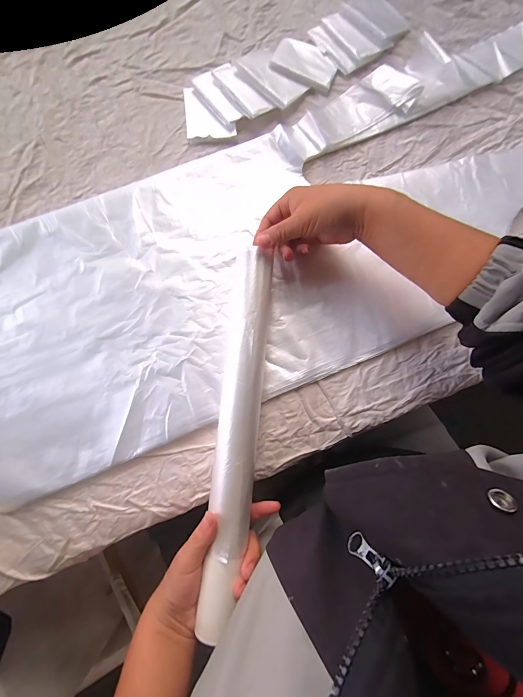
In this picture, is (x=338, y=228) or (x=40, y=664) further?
(x=40, y=664)

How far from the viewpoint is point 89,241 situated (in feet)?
1.230

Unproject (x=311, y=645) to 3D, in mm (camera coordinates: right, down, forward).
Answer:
(27, 162, 174)

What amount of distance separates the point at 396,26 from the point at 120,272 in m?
0.494

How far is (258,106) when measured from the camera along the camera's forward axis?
1.321ft

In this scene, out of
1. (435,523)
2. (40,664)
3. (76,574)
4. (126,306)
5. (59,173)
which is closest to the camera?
(435,523)

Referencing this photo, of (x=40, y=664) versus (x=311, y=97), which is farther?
(x=40, y=664)

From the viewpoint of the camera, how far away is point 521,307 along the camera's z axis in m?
0.236

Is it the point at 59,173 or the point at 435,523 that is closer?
the point at 435,523

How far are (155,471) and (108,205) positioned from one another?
0.311 metres

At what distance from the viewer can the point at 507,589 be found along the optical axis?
111 mm

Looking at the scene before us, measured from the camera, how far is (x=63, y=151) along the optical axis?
0.406 metres

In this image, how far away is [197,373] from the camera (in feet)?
1.147

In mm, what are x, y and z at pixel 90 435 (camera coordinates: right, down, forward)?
(-178, 91, 336)

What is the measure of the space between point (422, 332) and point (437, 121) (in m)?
0.286

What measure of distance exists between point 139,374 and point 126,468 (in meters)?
0.100

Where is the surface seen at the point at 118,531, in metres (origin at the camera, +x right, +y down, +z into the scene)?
(-0.149, 0.190, 0.334)

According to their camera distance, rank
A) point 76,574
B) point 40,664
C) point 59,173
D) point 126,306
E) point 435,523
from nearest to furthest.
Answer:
1. point 435,523
2. point 126,306
3. point 59,173
4. point 40,664
5. point 76,574

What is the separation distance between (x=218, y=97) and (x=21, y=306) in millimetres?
347

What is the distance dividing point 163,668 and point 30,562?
0.557 ft

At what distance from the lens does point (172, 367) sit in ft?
1.142

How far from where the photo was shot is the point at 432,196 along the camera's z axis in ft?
1.265

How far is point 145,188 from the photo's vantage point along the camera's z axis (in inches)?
15.27
